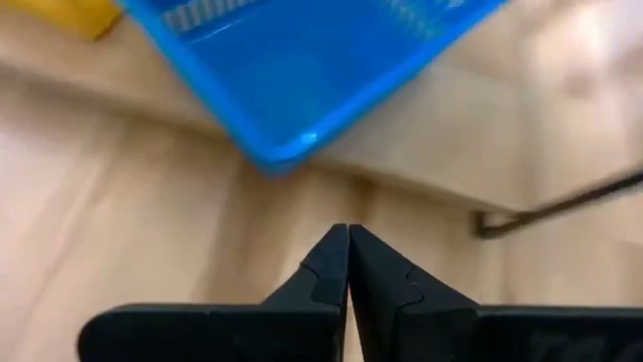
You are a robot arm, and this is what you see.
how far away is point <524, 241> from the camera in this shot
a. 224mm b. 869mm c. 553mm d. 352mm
a.

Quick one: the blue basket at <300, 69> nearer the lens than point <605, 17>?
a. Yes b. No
a.

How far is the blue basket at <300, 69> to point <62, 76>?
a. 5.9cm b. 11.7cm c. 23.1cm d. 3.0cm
b.

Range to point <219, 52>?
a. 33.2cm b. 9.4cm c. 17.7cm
c.

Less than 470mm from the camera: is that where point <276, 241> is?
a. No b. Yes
b.

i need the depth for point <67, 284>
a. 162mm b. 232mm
a.

